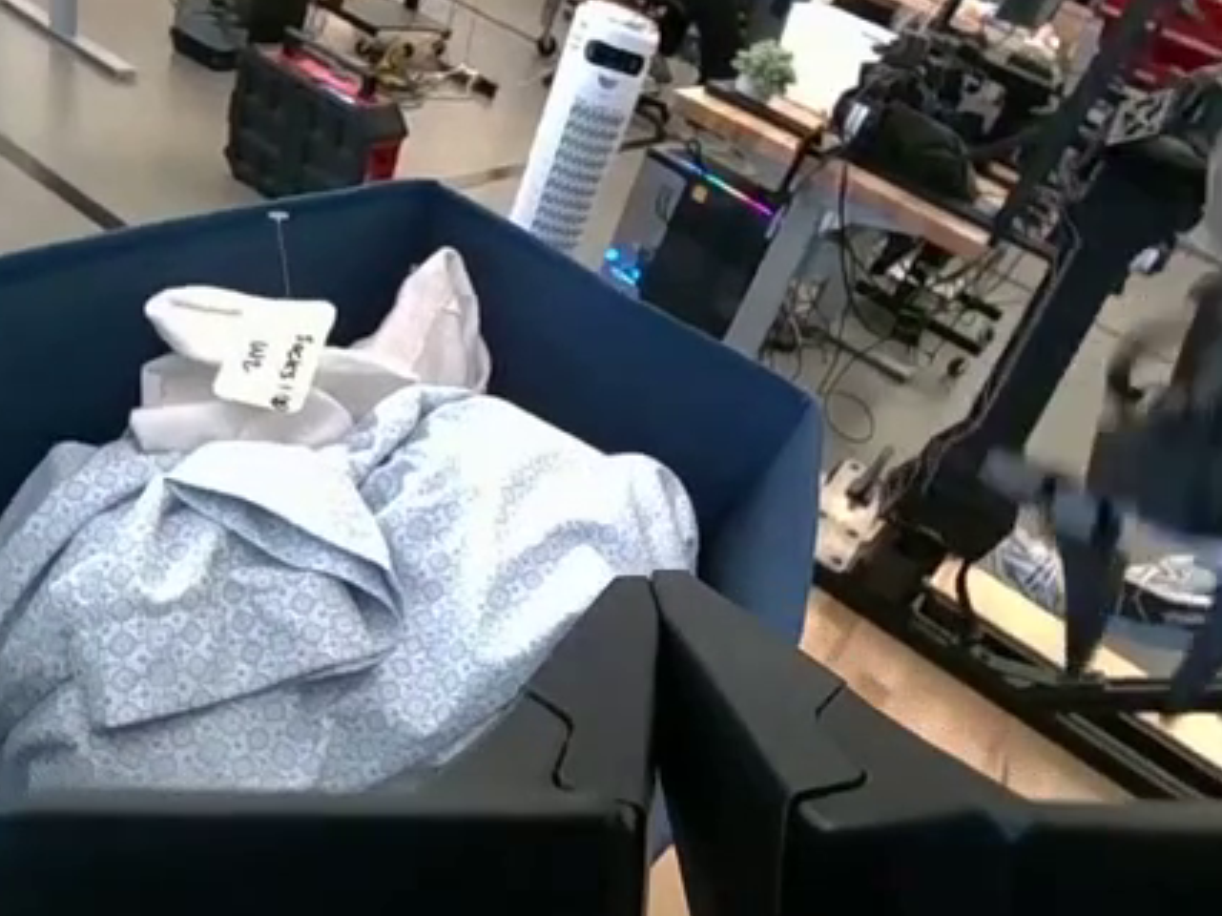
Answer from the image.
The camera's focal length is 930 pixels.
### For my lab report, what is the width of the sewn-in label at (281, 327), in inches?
1.3 in

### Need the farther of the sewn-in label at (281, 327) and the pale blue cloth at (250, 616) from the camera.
the sewn-in label

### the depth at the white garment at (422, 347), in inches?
18.7 in

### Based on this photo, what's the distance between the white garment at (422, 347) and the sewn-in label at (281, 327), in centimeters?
10.2 cm

